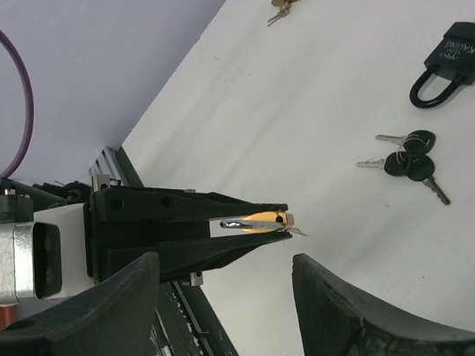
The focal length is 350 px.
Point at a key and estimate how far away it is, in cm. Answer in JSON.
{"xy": [423, 168], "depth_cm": 34.1}
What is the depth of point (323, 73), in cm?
48.6
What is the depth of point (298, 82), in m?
0.51
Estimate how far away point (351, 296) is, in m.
0.09
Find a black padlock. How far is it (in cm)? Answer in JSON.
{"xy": [471, 45], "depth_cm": 33.2}
